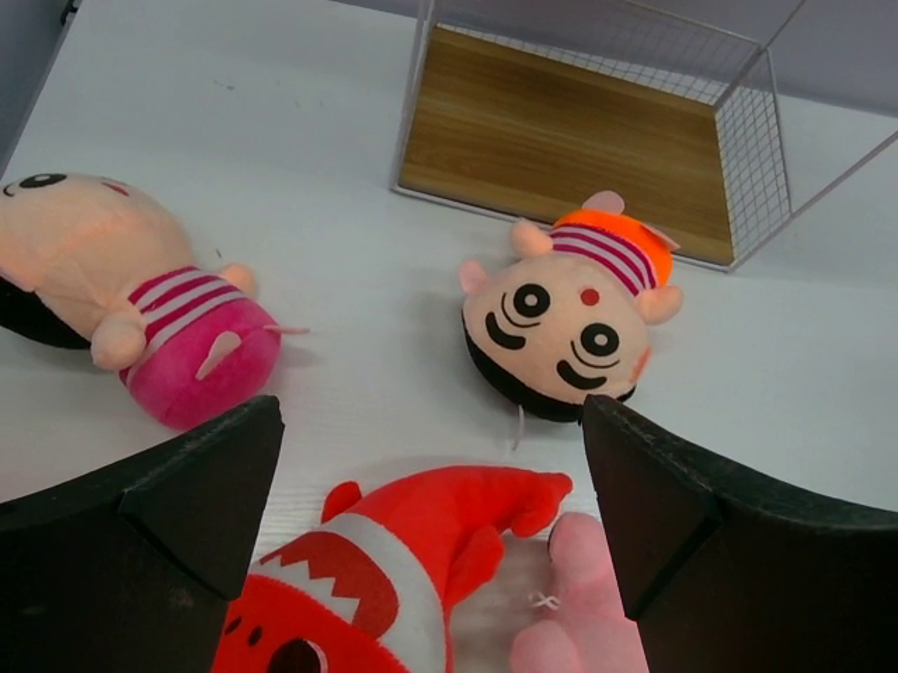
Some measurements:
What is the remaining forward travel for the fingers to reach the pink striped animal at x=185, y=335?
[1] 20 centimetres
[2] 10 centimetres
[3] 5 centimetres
[2] 10 centimetres
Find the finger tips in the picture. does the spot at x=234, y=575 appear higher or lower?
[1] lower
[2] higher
[1] lower
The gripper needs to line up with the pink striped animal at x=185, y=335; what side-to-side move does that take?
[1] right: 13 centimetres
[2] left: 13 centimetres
[2] left: 13 centimetres
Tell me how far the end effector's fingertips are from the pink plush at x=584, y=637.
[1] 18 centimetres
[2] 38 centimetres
[1] 18 centimetres
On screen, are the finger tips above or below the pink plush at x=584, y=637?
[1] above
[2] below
[1] above
